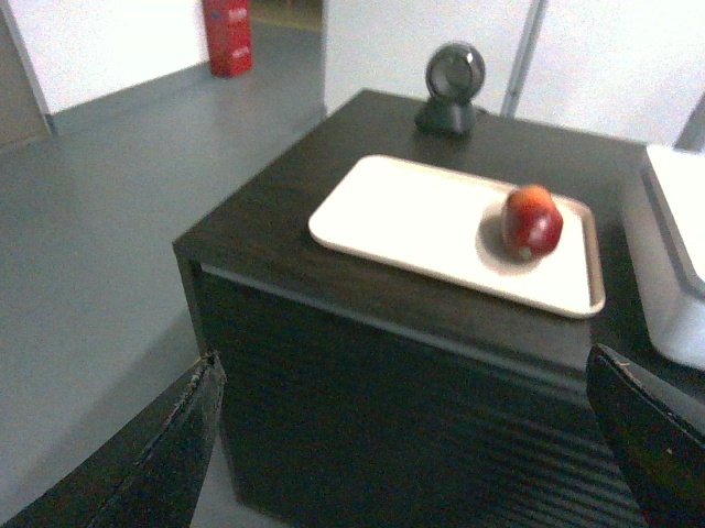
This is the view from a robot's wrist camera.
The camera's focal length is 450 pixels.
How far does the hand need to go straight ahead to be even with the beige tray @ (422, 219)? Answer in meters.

About 0.398 meters, forward only.

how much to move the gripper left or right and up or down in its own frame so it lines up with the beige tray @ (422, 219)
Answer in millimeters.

The gripper should go 63 millimeters right and 138 millimeters down.

